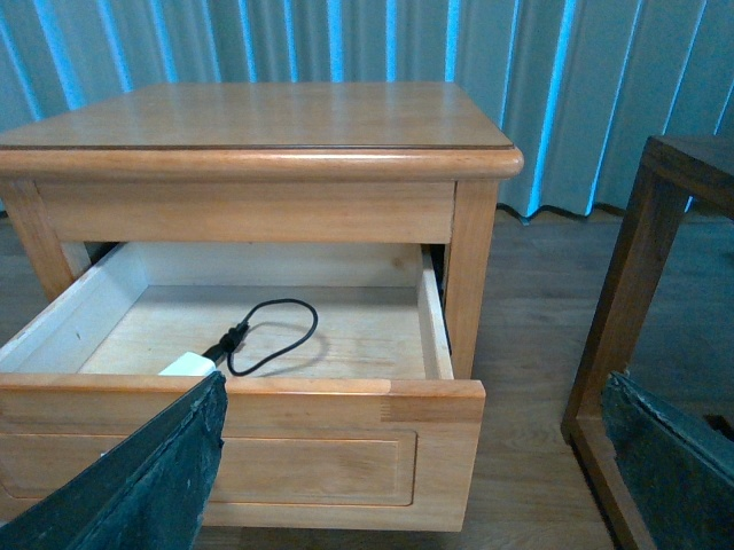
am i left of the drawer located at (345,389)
no

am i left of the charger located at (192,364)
no

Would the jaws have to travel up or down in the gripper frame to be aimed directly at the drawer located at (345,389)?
down

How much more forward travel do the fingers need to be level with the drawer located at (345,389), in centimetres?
12.6 cm

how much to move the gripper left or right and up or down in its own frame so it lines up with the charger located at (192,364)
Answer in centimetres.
left: 16.9 cm; down: 20.4 cm

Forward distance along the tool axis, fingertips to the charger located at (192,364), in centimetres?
24.3 cm

